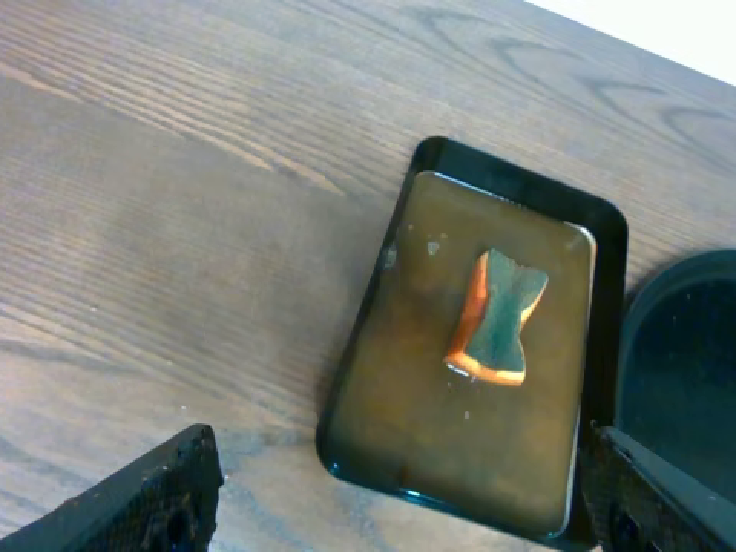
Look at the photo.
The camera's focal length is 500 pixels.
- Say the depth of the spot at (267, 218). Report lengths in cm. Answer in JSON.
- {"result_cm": 39}
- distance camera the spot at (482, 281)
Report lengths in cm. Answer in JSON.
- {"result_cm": 37}
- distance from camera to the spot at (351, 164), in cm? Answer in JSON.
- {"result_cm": 42}
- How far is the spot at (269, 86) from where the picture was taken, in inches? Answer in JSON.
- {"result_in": 18}
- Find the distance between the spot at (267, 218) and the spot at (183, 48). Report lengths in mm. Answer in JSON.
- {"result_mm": 188}
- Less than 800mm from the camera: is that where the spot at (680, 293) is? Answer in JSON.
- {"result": true}
